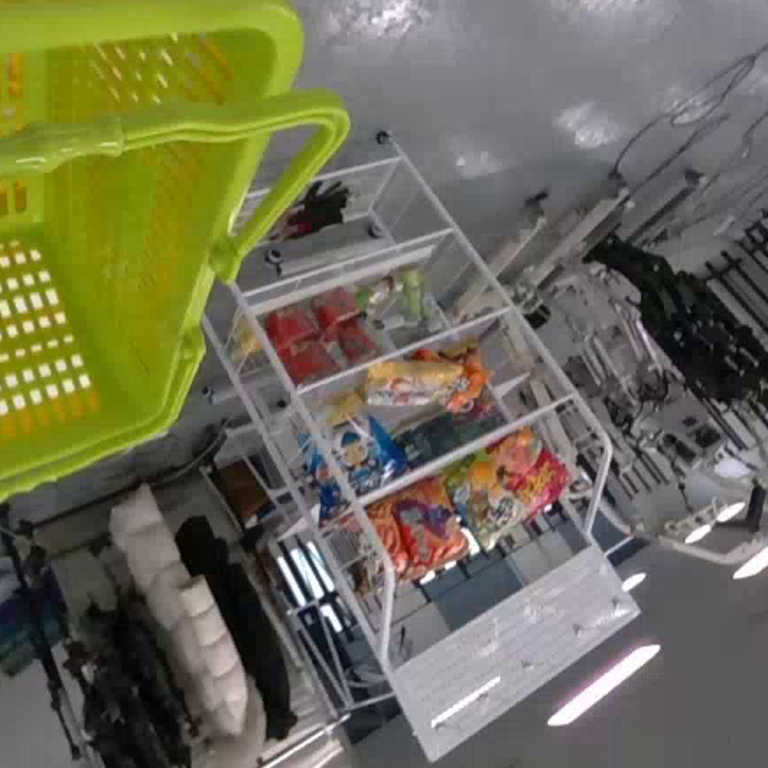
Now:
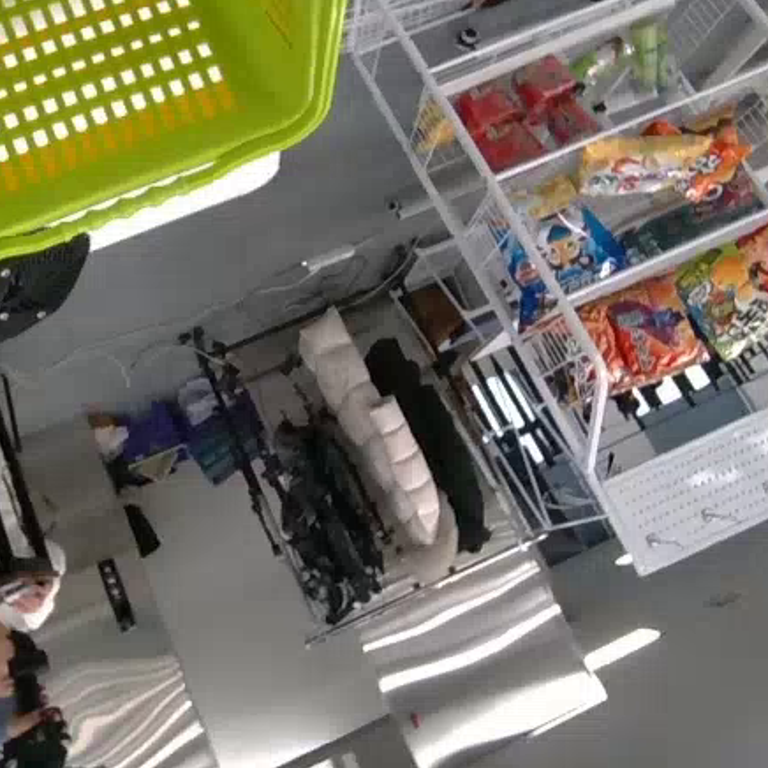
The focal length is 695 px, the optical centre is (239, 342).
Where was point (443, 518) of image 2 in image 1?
[250, 705]
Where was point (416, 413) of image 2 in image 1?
[225, 593]
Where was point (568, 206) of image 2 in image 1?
[357, 415]
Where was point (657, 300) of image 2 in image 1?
[431, 498]
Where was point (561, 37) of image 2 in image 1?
[348, 273]
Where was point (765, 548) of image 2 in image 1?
[535, 711]
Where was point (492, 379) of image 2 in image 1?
[295, 551]
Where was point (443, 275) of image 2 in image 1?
[249, 453]
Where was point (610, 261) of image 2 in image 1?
[392, 463]
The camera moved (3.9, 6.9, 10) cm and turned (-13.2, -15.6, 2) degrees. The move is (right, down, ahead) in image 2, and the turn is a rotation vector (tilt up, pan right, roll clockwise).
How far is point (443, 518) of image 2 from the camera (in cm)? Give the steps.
Match in image 1: (250, 705)
Lens distortion: small
Without the rotation = (250, 705) rotated by (13.2, 15.6, -2) degrees = (446, 526)
Shift in y = 526 - 518 = 8 px, too small to triangulate
Depth by eye ≈ 313.8 cm
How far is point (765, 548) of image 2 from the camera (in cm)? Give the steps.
Match in image 1: (535, 711)
Lens distortion: small
Without the rotation = (535, 711) rotated by (13.2, 15.6, -2) degrees = (762, 553)
Shift in y = 553 - 548 = 5 px, too small to triangulate
Depth by eye ≈ 560.7 cm
